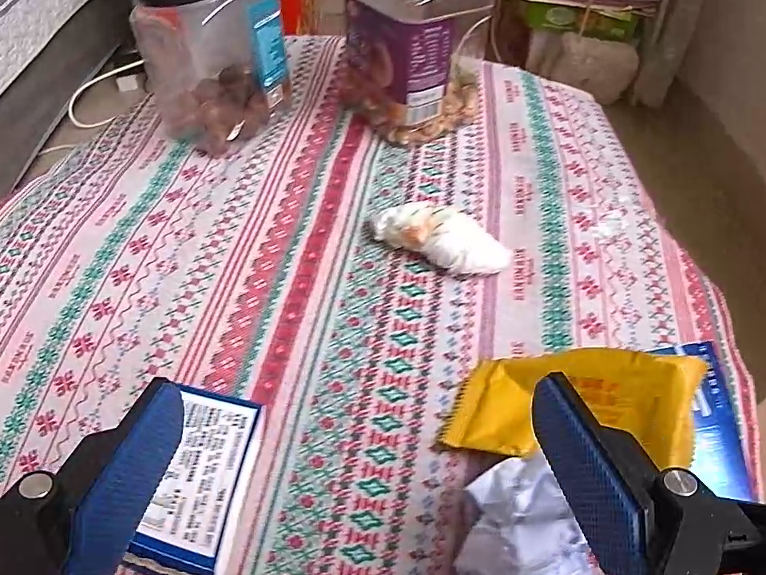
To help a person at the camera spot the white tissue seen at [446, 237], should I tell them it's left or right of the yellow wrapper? Left.
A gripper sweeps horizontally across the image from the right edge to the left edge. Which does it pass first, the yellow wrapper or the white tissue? The yellow wrapper.
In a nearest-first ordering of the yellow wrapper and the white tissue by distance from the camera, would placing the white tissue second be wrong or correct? Correct.
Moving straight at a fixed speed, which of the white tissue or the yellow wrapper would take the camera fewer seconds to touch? The yellow wrapper.
